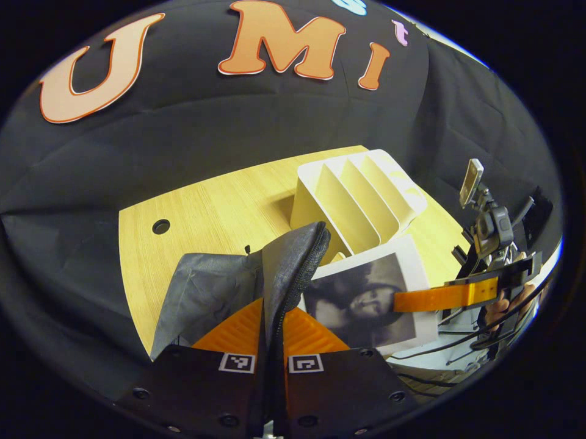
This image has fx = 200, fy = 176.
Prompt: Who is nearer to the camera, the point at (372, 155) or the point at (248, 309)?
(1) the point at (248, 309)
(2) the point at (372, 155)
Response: (1)

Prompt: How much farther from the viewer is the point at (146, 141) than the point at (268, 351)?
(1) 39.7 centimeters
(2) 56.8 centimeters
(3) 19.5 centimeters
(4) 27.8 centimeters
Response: (4)

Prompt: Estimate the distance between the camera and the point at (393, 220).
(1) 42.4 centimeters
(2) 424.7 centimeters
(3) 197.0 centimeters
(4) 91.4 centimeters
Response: (1)

